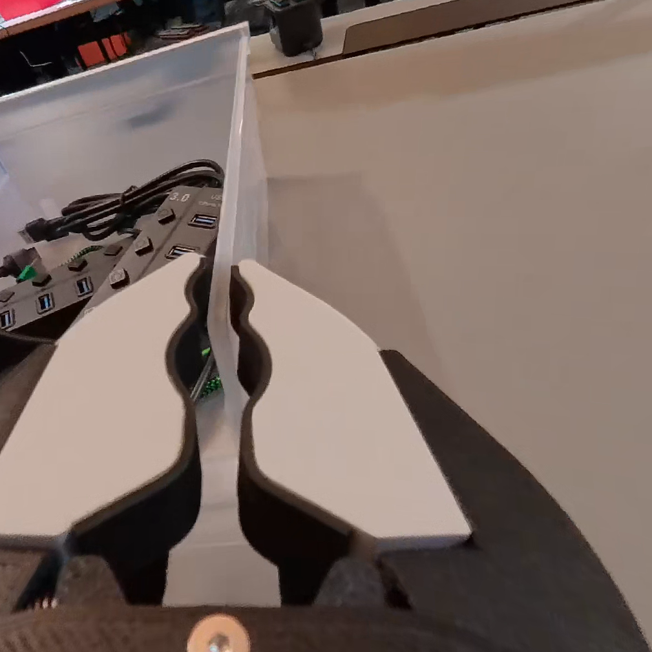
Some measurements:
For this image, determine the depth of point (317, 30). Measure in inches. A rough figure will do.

Looks like 22 inches.

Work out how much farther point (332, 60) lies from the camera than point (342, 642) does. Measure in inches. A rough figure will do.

Just about 19 inches.

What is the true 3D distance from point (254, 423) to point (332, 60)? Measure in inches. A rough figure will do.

Roughly 22 inches in a straight line.

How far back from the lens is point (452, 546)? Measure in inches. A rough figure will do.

Estimated at 3 inches.

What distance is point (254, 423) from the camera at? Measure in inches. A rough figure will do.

Depth: 3 inches.

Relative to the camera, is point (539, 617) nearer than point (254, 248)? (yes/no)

Yes.

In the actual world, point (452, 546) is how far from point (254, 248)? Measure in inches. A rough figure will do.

It's about 6 inches.

